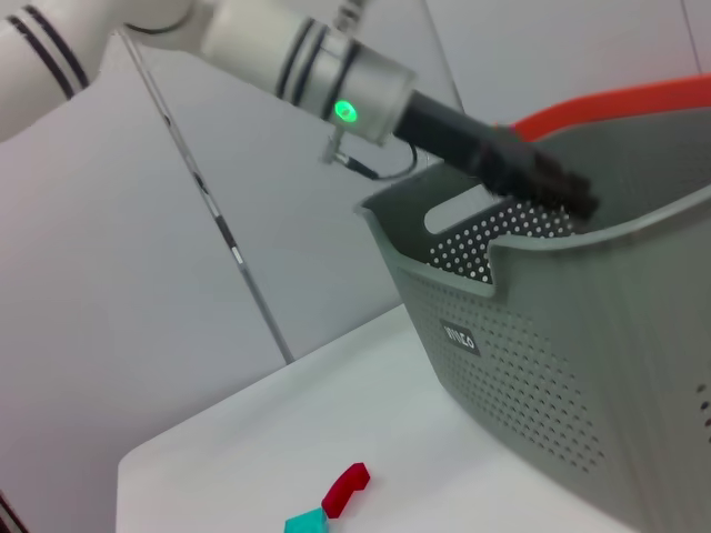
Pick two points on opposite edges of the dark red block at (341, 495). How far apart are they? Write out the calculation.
Physical size ≈ 5.1 cm
Edge pixels: (326, 512), (365, 468)
Apparent size = √((365 − 326)² + (512 − 468)²) = 59 px
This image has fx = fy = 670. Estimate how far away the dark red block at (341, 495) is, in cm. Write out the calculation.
Distance from the camera = focal length × physical size / apparent size = 670 × 5.1 / 59 = 57.9 cm
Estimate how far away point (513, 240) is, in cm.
35.0
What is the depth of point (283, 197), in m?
0.871
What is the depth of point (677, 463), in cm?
35.5
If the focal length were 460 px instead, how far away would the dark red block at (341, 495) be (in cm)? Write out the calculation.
Distance from the camera = focal length × physical size / apparent size = 460 × 5.1 / 59 = 39.8 cm
